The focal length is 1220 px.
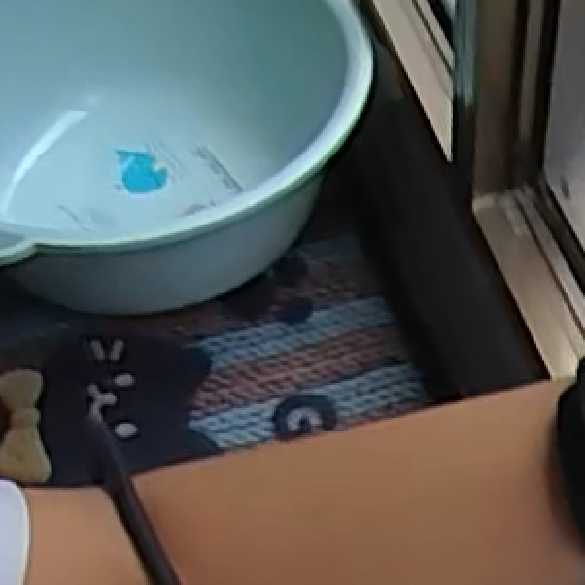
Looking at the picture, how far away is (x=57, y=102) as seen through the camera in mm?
1001

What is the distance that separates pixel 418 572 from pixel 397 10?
712mm

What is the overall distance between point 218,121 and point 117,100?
82 millimetres

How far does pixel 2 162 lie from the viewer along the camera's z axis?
38.77 inches

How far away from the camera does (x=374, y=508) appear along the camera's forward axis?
0.276 m

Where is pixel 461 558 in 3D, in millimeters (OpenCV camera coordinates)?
(37, 58, 259)

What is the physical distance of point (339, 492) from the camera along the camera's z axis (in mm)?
283

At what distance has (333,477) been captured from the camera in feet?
0.935

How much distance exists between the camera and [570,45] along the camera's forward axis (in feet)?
2.332

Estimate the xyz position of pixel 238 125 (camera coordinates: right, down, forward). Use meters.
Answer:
(-0.043, -0.135, 1.010)

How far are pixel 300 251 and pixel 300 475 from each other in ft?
2.137

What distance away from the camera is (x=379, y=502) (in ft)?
0.905

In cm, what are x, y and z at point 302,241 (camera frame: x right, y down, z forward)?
(0.8, -3.8, 94.4)

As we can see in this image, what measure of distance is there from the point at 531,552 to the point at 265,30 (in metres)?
0.785

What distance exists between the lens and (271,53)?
99.1 centimetres

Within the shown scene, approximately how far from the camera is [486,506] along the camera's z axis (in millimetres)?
256

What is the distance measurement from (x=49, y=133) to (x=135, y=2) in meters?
0.124

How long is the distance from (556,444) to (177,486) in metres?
0.102
